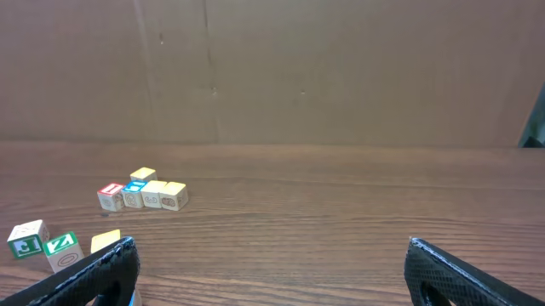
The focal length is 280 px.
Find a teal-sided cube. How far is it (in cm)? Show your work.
Location: (29, 236)
Edge pixels: (24, 224), (33, 254)
Size in the image = √((33 - 24)² + (254 - 224)²) = 31 px
Real size ≈ 4.0 cm
Distance = focal length × real size / size in the image = 280 × 4.0 / 31 = 36.1 cm
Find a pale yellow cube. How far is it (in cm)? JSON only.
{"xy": [145, 174], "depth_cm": 45.9}
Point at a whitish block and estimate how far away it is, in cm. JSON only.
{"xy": [63, 249], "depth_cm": 31.1}
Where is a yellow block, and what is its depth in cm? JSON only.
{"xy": [99, 238], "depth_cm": 32.5}
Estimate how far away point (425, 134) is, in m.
0.60
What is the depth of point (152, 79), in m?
0.60
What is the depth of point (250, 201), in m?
0.44
